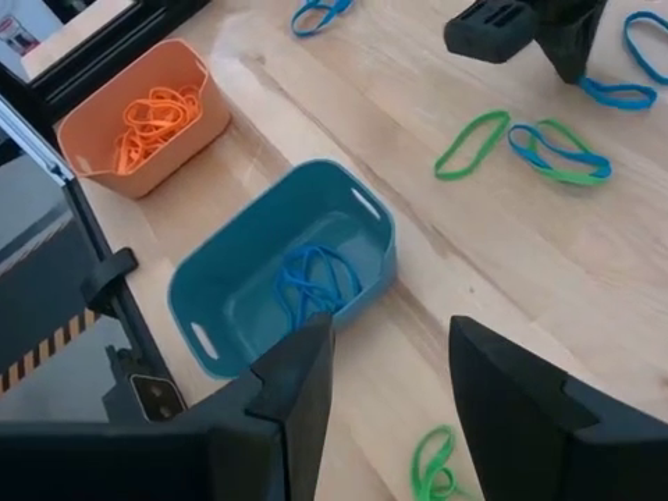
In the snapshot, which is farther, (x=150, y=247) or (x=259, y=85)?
(x=259, y=85)

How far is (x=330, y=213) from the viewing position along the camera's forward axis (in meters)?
0.37

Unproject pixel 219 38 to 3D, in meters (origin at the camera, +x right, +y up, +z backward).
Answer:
(-0.134, 0.249, -0.533)

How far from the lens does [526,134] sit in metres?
0.35

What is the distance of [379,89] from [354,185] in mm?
150

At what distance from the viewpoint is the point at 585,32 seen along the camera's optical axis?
1.028ft

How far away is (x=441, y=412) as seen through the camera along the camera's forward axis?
0.28 metres

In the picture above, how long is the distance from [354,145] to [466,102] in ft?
0.34

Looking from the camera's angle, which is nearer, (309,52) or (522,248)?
(522,248)

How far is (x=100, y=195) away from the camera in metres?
0.48

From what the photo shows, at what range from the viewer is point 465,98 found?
38.2cm

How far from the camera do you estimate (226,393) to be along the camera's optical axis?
0.07m

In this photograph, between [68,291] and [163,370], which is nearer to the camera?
[163,370]

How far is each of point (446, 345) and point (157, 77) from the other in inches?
15.18

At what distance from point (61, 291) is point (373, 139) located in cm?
162.1

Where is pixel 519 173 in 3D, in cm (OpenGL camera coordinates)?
(14.1, 5.9, -33.6)

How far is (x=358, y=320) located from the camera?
32.9 cm

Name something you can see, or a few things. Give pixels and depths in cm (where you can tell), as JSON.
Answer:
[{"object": "orange basket", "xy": [144, 112], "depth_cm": 46.3}, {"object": "blue basket", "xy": [283, 265], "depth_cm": 36.0}, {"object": "green band", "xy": [434, 466]}]
